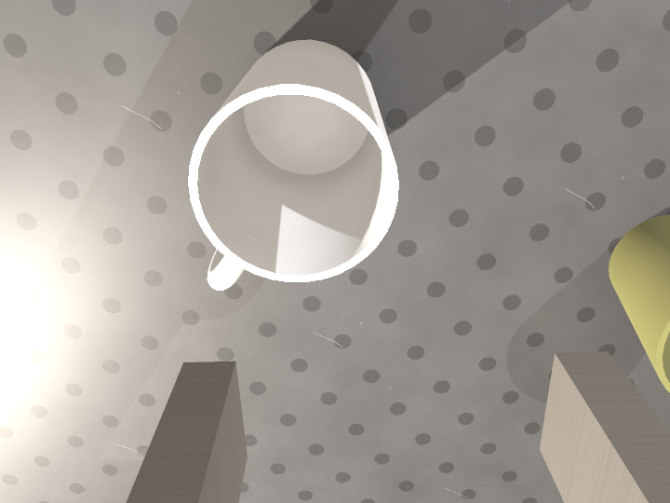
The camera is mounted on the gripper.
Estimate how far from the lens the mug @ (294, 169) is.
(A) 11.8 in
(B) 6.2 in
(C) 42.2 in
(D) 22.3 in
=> A
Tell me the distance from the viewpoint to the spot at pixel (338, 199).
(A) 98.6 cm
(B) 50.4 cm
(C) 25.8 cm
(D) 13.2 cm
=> C
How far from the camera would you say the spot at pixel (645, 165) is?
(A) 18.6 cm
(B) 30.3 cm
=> B
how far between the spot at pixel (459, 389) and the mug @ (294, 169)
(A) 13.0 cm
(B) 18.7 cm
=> B
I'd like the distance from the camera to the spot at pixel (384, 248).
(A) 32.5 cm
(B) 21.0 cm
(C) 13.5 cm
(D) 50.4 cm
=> A
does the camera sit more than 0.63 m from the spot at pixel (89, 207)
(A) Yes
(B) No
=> B
